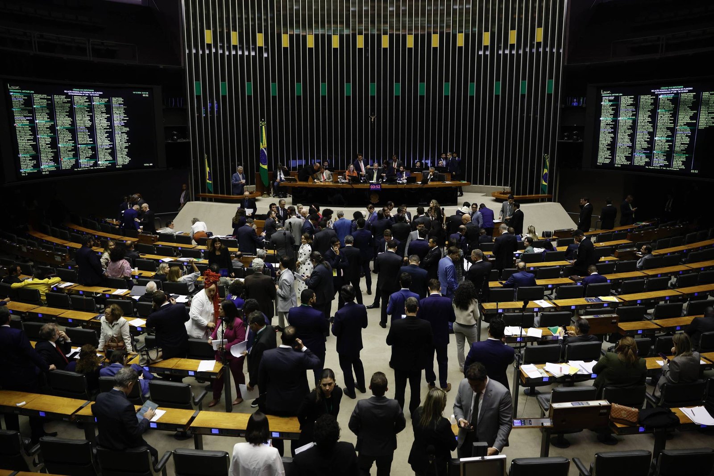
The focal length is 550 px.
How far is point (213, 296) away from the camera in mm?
6465

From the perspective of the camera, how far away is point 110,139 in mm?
14984

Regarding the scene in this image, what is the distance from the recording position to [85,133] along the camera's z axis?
14.3 m

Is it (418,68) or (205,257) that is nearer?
(205,257)

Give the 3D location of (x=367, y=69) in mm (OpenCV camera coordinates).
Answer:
(369, -5922, 19406)

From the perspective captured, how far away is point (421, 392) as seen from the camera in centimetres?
671

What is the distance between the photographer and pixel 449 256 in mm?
7750

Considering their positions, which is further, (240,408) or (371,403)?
(240,408)

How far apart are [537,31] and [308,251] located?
1374 cm

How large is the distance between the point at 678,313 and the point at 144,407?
7056 millimetres

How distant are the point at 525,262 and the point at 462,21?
37.4ft

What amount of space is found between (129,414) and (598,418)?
3.88 meters

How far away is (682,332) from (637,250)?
20.5ft

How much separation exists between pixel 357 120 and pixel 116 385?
54.0 ft

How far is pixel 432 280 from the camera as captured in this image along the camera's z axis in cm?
612

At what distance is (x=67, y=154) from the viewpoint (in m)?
13.9

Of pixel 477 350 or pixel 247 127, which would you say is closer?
pixel 477 350

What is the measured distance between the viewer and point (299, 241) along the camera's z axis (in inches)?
448

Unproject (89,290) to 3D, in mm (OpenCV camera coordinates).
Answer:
(-4162, 811, 8562)

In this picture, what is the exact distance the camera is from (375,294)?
9602mm

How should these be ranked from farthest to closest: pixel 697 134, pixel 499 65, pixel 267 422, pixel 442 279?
pixel 499 65 > pixel 697 134 > pixel 442 279 > pixel 267 422

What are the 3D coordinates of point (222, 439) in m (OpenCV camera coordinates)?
(-1.40, 2.10, 5.74)

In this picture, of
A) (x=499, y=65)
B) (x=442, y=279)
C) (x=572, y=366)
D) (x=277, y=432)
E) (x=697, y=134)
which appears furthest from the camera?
(x=499, y=65)
